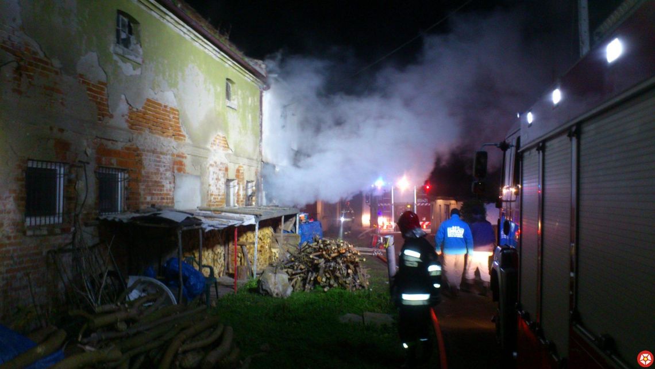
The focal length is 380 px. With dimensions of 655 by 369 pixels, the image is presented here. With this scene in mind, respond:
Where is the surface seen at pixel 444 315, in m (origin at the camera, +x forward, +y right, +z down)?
(7.01, 2.18, 2.43)

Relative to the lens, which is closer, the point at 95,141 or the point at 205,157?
the point at 95,141

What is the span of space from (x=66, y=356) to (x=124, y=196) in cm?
436

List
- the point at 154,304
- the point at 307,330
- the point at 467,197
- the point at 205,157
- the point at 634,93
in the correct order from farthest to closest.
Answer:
1. the point at 467,197
2. the point at 205,157
3. the point at 307,330
4. the point at 154,304
5. the point at 634,93

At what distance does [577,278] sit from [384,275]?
9110 millimetres

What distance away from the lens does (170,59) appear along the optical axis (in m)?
9.28

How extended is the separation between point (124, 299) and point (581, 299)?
20.6 ft

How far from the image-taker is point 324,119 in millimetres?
17594

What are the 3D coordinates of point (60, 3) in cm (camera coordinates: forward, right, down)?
(635, -450, -304)

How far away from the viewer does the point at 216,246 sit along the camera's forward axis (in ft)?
37.2

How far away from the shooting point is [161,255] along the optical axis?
8.94 m

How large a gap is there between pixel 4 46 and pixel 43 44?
64 centimetres

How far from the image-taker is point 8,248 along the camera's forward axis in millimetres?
5469

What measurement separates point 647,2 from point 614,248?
4.51 feet

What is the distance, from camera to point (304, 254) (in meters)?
10.3

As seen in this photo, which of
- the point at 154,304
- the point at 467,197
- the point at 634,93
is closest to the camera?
the point at 634,93

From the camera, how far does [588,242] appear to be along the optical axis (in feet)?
8.60

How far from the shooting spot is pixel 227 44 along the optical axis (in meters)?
11.9

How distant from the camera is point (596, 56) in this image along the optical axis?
2588 mm

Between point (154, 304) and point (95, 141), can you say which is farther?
point (95, 141)

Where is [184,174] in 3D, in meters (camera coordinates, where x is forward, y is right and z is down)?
(9.73, -3.69, -0.27)

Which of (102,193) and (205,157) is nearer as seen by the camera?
(102,193)

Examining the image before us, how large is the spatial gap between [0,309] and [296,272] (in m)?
5.97
